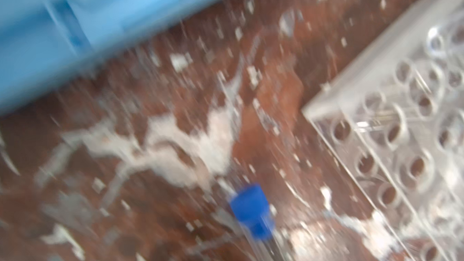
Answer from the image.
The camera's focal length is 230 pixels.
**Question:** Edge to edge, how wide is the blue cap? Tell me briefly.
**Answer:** 15 millimetres wide.

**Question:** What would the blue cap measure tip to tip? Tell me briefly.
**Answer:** About 25 millimetres, I think.

